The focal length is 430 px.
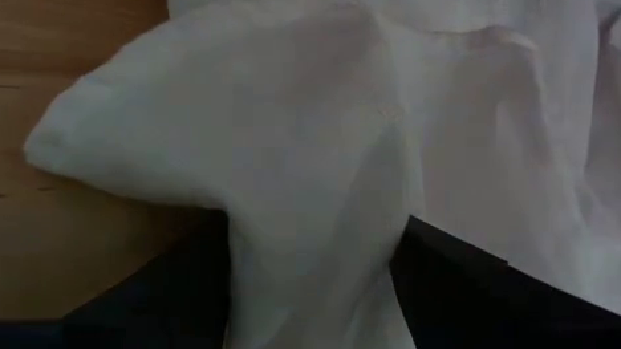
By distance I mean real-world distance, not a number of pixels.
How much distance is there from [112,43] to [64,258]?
5.3 cm

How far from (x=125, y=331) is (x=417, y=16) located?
0.470 feet

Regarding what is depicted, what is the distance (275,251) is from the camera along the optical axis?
9.2 cm

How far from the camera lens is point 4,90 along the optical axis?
0.294 feet

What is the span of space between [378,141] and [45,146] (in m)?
0.07

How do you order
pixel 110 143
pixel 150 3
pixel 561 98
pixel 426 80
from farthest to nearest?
1. pixel 561 98
2. pixel 426 80
3. pixel 150 3
4. pixel 110 143

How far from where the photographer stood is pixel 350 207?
3.82 inches

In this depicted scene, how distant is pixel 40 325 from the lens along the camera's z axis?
0.113ft

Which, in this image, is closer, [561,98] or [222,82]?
[222,82]

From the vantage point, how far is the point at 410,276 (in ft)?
0.30

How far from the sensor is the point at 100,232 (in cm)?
9.6

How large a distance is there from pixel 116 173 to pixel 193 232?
0.02m

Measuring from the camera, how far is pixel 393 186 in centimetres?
10.0

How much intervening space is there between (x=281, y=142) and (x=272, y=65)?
0.02m

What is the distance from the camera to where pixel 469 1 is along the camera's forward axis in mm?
172

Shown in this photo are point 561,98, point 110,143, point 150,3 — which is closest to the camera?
point 110,143

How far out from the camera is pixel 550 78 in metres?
0.19

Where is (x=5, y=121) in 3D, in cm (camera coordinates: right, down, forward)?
(-6.8, -1.2, 8.9)

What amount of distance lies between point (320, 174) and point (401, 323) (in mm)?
42

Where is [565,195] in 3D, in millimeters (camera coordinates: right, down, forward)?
(85, 7, 149)

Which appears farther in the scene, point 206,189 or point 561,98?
point 561,98

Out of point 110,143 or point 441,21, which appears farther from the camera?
point 441,21

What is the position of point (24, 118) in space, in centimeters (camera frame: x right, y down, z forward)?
(-6.5, -1.3, 9.1)
